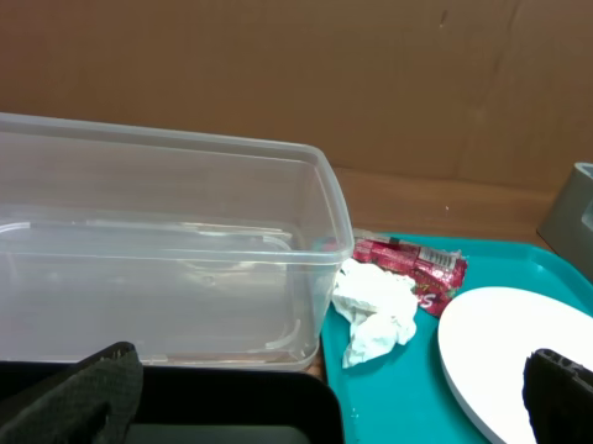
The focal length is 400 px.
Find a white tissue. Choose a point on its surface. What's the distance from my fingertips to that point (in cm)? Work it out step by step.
Where the fingertips would meet: pixel (330, 365), depth ~ 9.5 cm
White tissue: pixel (376, 301), depth ~ 31.8 cm
Forward = object depth - fingertip depth = 31.8 - 9.5 = 22.3 cm
Right of the fingertips ~ 3.4 cm
Down from the fingertips ~ 2.8 cm
Straight-line distance = sqrt(forward**2 + right**2 + down**2) = sqrt(22.3**2 + 3.4**2 + 2.8**2) = 22.7 cm
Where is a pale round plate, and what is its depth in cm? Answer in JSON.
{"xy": [502, 322], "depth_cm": 36.5}
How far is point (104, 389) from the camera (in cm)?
8.0
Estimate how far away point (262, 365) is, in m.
0.279
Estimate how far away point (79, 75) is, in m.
0.516
